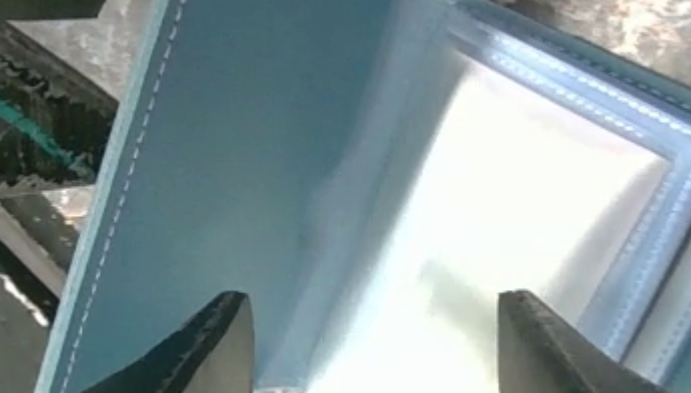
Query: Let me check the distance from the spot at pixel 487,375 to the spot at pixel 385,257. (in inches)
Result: 1.3 inches
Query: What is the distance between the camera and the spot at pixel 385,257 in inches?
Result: 7.3 inches
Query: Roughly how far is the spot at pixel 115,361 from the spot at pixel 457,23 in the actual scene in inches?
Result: 3.6 inches
